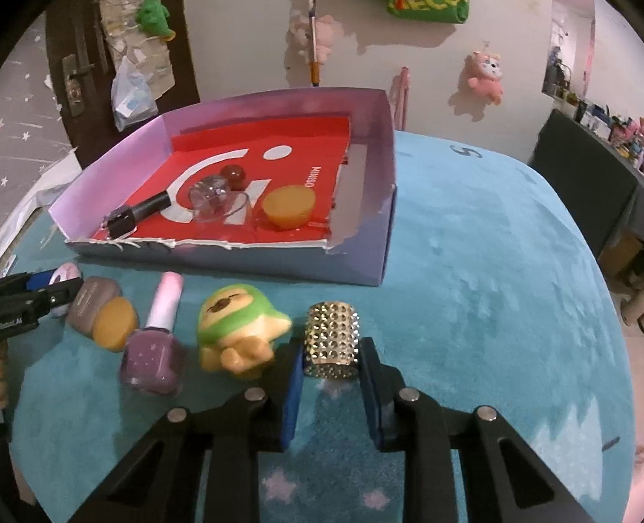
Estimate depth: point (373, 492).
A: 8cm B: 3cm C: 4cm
A
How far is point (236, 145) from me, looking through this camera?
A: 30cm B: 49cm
A
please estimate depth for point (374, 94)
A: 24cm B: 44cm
A
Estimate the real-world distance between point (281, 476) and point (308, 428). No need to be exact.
3cm
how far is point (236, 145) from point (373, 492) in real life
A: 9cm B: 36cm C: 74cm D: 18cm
B
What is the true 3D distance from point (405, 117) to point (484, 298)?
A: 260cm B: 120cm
B
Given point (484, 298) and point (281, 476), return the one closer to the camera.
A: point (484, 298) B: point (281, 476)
B
